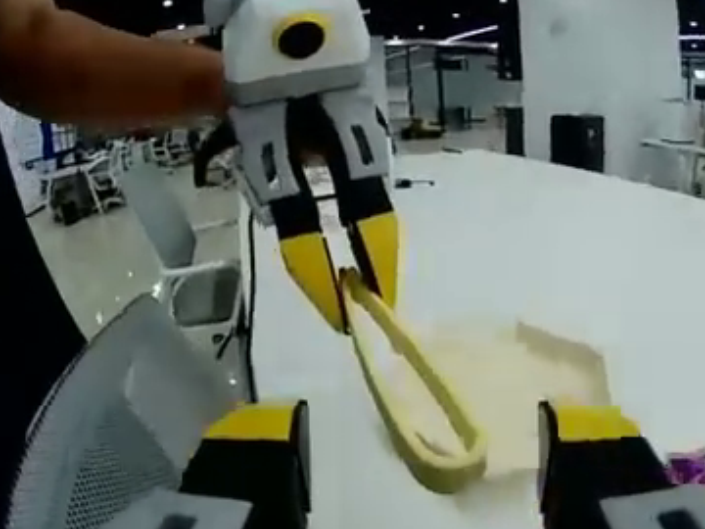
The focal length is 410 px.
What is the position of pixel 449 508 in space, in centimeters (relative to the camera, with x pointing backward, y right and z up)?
(-27.3, 6.5, -19.0)

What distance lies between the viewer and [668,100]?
76.88 inches

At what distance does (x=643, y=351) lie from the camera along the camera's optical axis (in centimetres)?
38.6

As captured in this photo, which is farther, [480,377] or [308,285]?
[480,377]

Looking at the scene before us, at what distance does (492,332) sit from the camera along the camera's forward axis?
0.44m

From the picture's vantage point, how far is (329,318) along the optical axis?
184 millimetres

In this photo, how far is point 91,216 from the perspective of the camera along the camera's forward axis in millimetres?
5063

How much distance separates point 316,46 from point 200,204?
4734 mm

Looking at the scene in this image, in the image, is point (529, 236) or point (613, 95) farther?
point (613, 95)

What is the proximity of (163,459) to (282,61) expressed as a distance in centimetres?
30.0

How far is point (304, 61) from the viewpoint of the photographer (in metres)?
0.19

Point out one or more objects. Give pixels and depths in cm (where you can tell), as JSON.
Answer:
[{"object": "white mesh chair", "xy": [100, 453]}, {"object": "shallow beige container", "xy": [561, 365], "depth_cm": 38.7}]

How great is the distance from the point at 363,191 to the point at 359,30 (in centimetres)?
8.3

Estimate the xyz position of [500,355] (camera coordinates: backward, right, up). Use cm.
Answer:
(-43.0, 16.0, -10.4)

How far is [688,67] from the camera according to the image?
12.998 ft

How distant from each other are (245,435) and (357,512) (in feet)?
0.80

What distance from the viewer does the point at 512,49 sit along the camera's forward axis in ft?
11.06

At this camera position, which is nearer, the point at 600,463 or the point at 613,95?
the point at 600,463
